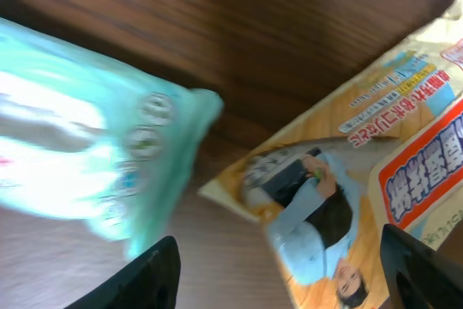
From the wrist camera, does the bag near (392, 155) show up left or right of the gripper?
right
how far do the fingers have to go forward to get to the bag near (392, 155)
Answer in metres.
0.045 m
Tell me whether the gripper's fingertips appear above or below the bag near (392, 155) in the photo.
below
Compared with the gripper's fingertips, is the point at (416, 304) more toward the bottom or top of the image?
bottom
